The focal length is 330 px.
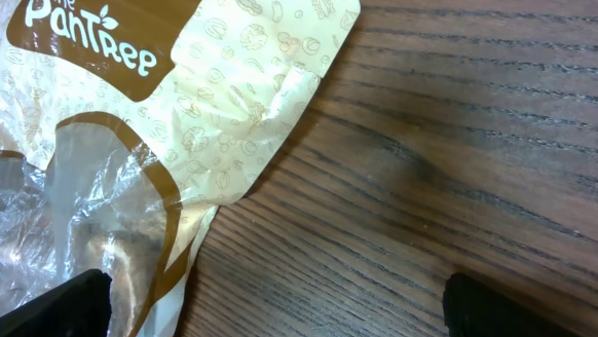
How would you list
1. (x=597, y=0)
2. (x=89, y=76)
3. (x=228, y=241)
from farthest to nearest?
(x=228, y=241)
(x=89, y=76)
(x=597, y=0)

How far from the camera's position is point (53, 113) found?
122 millimetres

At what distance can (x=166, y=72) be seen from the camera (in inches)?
4.02

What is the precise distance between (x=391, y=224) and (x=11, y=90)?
0.149 metres

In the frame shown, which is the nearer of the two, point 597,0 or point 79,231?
point 597,0

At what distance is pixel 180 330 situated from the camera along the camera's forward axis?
0.149 m

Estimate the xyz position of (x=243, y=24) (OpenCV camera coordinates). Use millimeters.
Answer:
(-17, -43, 98)

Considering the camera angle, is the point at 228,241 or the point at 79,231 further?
the point at 228,241

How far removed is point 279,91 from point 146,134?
0.146 feet

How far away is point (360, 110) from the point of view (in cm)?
11.4

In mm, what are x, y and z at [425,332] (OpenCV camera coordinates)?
(41, 54, 110)

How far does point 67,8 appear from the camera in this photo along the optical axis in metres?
0.108

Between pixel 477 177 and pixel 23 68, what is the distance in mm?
162

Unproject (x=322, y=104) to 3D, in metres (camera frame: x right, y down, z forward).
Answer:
(0.008, -0.023, 0.119)

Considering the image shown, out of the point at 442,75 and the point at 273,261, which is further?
the point at 273,261

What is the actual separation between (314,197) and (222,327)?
0.233ft

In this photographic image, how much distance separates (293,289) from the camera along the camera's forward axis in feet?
0.416

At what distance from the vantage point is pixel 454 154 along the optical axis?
0.342ft

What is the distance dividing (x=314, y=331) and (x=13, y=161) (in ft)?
0.454

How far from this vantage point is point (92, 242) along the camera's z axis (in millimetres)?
115

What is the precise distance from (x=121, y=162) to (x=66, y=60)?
0.151 feet

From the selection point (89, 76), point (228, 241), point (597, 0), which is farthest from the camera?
point (228, 241)

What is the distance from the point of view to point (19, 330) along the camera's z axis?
2.31 inches
